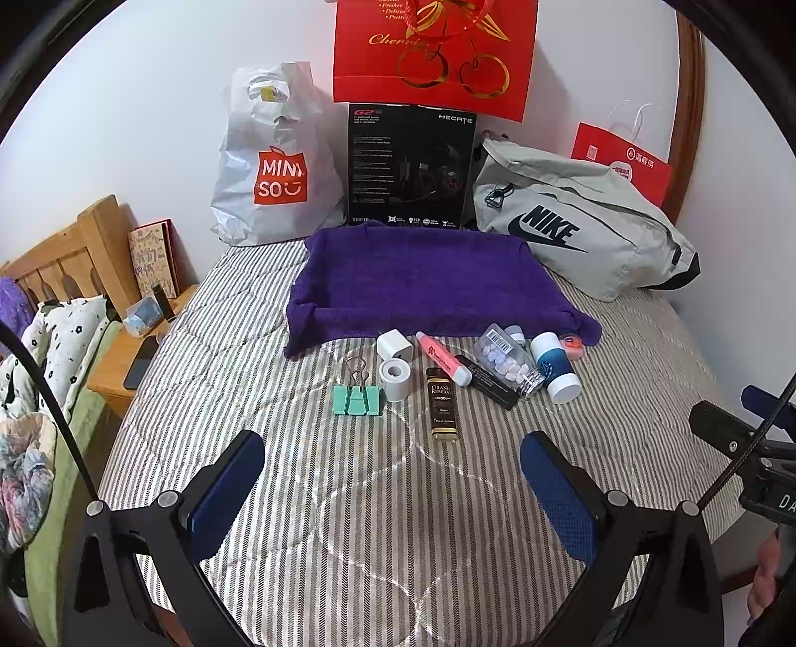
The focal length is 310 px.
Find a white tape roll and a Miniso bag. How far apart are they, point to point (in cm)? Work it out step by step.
White tape roll: pixel (393, 372), depth ≈ 28.3 cm
Miniso bag: pixel (277, 187), depth ≈ 39.4 cm
Offset in the image plane ≈ 31.6 cm
Depth offset = 39.4 - 28.3 = 11.1 cm
Total distance = √(offset in the image plane² + depth offset²) = √(31.6² + 11.1²) = 33.5 cm
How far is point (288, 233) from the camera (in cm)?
47.5
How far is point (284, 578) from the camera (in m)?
0.166
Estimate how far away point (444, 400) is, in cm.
27.6
